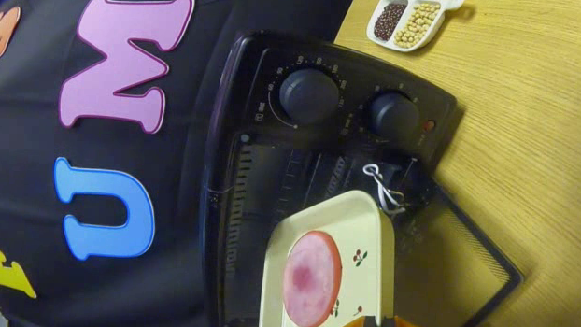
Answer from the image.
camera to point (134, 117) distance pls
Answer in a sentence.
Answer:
It's about 669 mm away.
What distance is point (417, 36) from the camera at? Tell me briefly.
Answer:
302 mm.
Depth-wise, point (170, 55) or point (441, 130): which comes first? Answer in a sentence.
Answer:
Point (441, 130) is closer.
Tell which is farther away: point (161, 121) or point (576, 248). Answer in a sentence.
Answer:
The more distant is point (161, 121).
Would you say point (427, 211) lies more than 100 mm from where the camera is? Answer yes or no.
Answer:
Yes
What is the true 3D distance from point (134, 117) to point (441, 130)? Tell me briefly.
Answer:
roughly 678 mm
